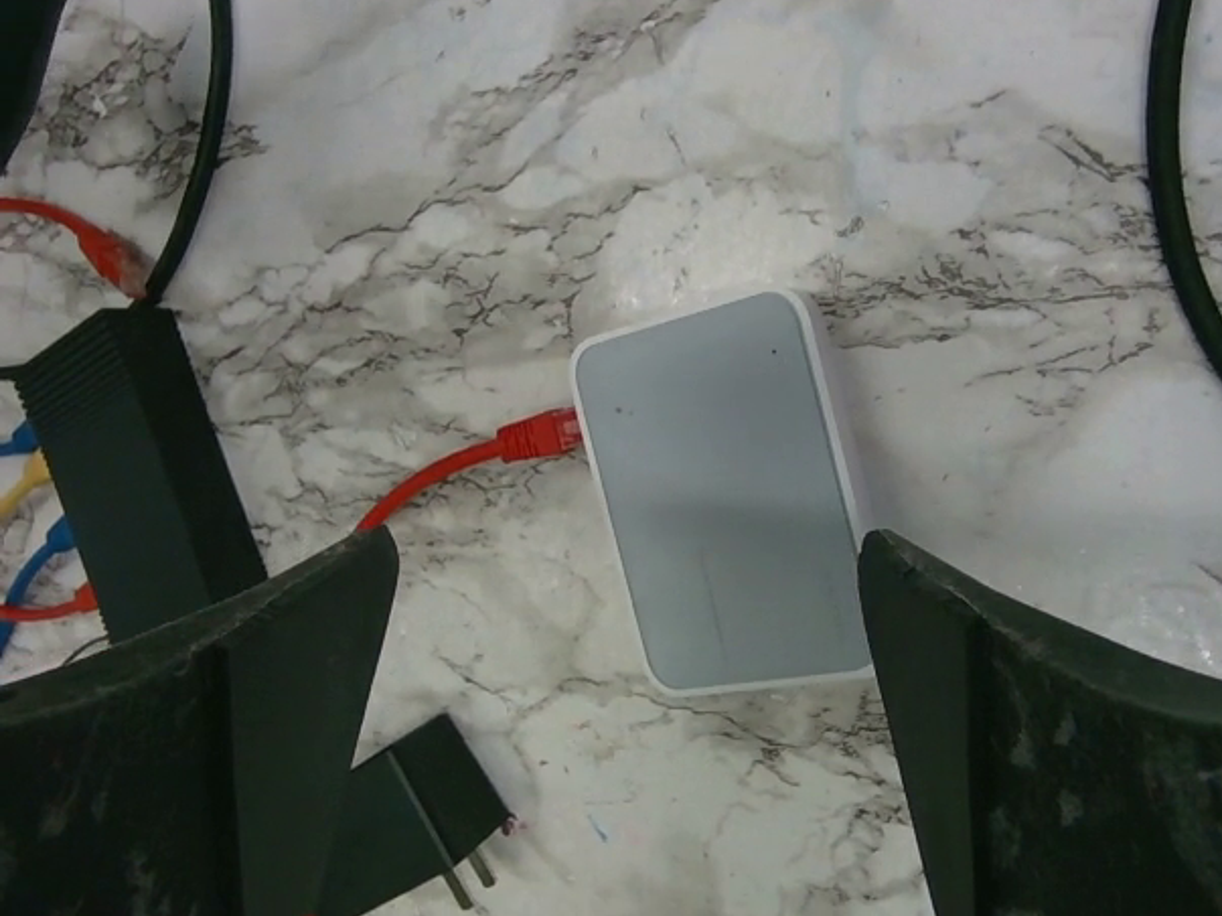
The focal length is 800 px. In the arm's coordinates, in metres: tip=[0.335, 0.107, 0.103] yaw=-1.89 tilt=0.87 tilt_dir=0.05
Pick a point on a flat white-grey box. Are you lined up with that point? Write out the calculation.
Flat white-grey box: at (718, 491)
Going straight down, the gripper lands at: (731, 500)
Offset right in the picture ≈ -0.004 m
Offset up in the picture ≈ 0.003 m
Picture right, in the arm's axes = (cos(yaw), sin(yaw)) = (cos(-1.89), sin(-1.89)) = (-0.314, -0.949)
Picture up, in the arm's axes = (-sin(yaw), cos(yaw)) = (0.949, -0.314)
Move = offset right × picture right + offset up × picture up = -0.004 × (-0.314, -0.949) + 0.003 × (0.949, -0.314) = (0.004, 0.003) m
Target = tip + move = (0.335, 0.107) + (0.004, 0.003) = (0.339, 0.110) m
Length of the move = √(0.004² + 0.003²) = 0.005 m
Lined up (within 0.02 m)? 0.005 < 0.02, so yes
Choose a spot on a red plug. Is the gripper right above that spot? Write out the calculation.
Red plug: at (538, 434)
Going straight down, the gripper lands at: (731, 500)
Offset right in the picture ≈ -0.062 m
Offset up in the picture ≈ 0.016 m
Picture right, in the arm's axes = (cos(yaw), sin(yaw)) = (cos(-1.89), sin(-1.89)) = (-0.314, -0.949)
Picture up, in the arm's axes = (-sin(yaw), cos(yaw)) = (0.949, -0.314)
Move = offset right × picture right + offset up × picture up = -0.062 × (-0.314, -0.949) + 0.016 × (0.949, -0.314) = (0.035, 0.054) m
Target = tip + move = (0.335, 0.107) + (0.035, 0.054) = (0.370, 0.161) m
Length of the move = √(0.035² + 0.054²) = 0.064 m
Lined up (within 0.02 m)? 0.064 ≥ 0.02, so no
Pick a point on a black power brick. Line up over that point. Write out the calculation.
Black power brick: at (122, 463)
Going straight down, the gripper lands at: (731, 500)
Offset right in the picture ≈ -0.237 m
Offset up in the picture ≈ 0.005 m
Picture right, in the arm's axes = (cos(yaw), sin(yaw)) = (cos(-1.89), sin(-1.89)) = (-0.314, -0.949)
Picture up, in the arm's axes = (-sin(yaw), cos(yaw)) = (0.949, -0.314)
Move = offset right × picture right + offset up × picture up = -0.237 × (-0.314, -0.949) + 0.005 × (0.949, -0.314) = (0.079, 0.223) m
Target = tip + move = (0.335, 0.107) + (0.079, 0.223) = (0.414, 0.330) m
Length of the move = √(0.079² + 0.223²) = 0.237 m
Already lined up (within 0.02 m)? 0.237 ≥ 0.02, so no
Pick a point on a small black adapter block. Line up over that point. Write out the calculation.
Small black adapter block: at (416, 825)
Going straight down, the gripper lands at: (731, 500)
Offset right in the picture ≈ -0.105 m
Offset up in the picture ≈ -0.109 m
Picture right, in the arm's axes = (cos(yaw), sin(yaw)) = (cos(-1.89), sin(-1.89)) = (-0.314, -0.949)
Picture up, in the arm's axes = (-sin(yaw), cos(yaw)) = (0.949, -0.314)
Move = offset right × picture right + offset up × picture up = -0.105 × (-0.314, -0.949) + (-0.109) × (0.949, -0.314) = (-0.070, 0.134) m
Target = tip + move = (0.335, 0.107) + (-0.070, 0.134) = (0.265, 0.241) m
Length of the move = √((-0.070)² + 0.134²) = 0.151 m
Already lined up (within 0.02 m)? 0.151 ≥ 0.02, so no
